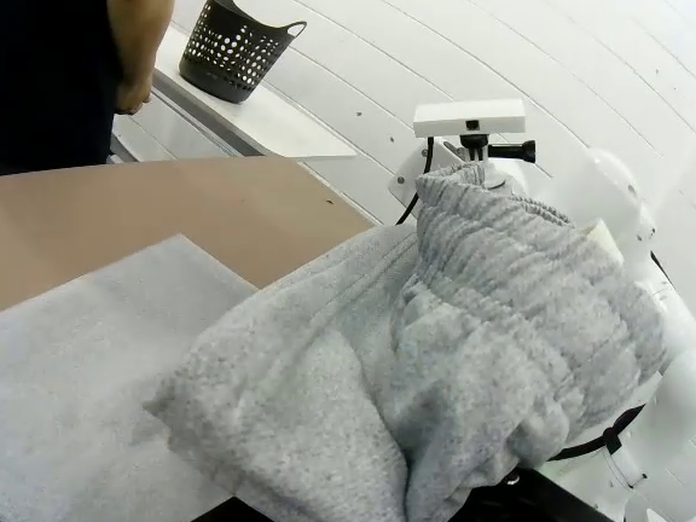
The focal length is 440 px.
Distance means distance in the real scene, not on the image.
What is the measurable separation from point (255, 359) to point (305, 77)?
6.248 feet

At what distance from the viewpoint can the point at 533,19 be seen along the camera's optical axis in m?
1.542

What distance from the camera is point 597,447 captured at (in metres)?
0.605

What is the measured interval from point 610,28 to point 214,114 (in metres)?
1.690

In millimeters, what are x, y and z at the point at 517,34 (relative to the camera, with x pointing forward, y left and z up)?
(1578, -720, 955)

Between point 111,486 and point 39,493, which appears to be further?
point 111,486

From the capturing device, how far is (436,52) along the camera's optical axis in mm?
1670

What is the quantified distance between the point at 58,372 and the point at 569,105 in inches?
74.94

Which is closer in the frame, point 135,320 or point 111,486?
point 111,486

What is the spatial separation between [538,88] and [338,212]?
1362mm

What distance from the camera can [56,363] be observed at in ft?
0.690

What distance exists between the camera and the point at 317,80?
179.7cm

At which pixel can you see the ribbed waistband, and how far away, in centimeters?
(517, 277), 9.6 centimeters

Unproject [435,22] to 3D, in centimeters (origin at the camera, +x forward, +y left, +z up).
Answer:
(164.3, -37.7, 101.2)

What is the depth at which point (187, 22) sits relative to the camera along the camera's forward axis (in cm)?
189.3

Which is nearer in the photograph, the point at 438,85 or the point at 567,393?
the point at 567,393

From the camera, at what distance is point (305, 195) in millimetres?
683

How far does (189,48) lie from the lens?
33.98 inches
